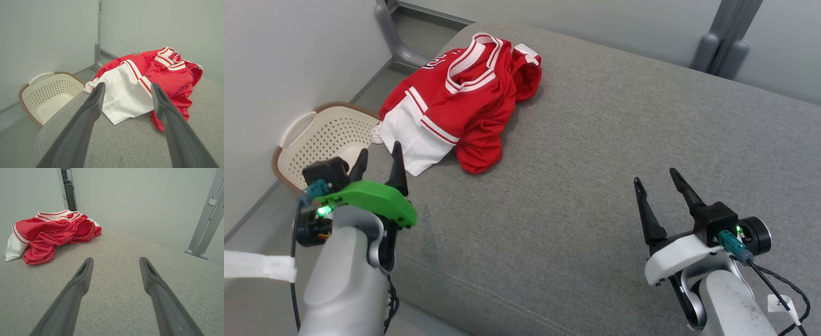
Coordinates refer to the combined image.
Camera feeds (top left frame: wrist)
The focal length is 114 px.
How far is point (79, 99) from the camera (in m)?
0.27
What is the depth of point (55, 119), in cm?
22.8
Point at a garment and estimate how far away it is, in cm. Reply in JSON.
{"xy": [166, 74], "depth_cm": 21.0}
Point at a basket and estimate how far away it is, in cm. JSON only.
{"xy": [49, 93], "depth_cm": 62.1}
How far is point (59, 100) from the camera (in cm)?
65.1
